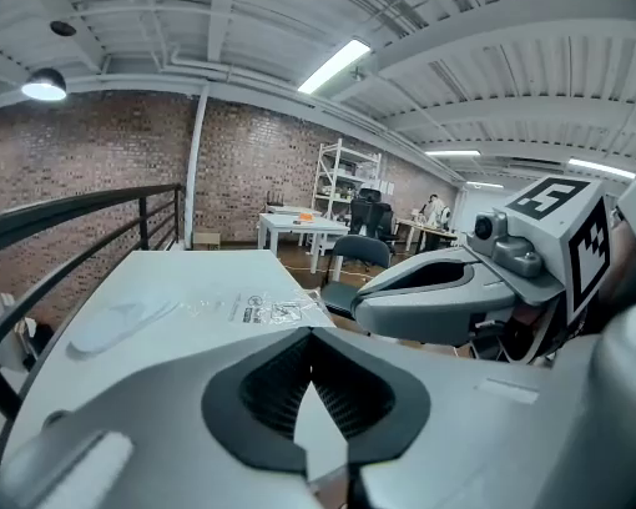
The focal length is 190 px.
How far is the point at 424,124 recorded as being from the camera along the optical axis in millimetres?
2617

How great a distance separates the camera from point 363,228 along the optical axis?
267.9 cm

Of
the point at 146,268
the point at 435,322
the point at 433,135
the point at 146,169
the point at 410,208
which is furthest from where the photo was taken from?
the point at 410,208

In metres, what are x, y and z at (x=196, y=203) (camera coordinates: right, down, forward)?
(-1.806, -0.725, 2.424)

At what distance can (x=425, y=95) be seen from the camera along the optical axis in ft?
6.843

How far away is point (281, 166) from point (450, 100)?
296.1cm

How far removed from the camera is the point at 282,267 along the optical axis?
697 mm

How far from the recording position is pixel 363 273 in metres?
2.718

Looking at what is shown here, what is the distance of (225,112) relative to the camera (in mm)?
2140

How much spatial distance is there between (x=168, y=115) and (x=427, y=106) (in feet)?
13.302

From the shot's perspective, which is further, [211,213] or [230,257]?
[211,213]

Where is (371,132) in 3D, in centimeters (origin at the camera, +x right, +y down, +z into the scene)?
(113.5, -251.9, 339.9)

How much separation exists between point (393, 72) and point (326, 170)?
173.6cm

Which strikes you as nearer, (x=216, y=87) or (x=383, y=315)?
(x=383, y=315)

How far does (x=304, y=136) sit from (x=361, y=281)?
254.3cm

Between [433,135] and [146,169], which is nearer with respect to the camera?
[146,169]

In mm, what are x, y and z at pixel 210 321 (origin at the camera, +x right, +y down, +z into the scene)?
(-232, 149, 367)

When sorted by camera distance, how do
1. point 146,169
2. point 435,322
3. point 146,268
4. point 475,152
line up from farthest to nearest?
1. point 475,152
2. point 146,169
3. point 146,268
4. point 435,322

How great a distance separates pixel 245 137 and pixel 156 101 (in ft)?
4.744

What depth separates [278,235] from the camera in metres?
3.321

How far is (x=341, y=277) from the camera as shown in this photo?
2.498 meters

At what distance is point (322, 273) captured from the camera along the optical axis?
8.277 ft

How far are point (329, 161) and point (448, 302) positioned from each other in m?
3.556
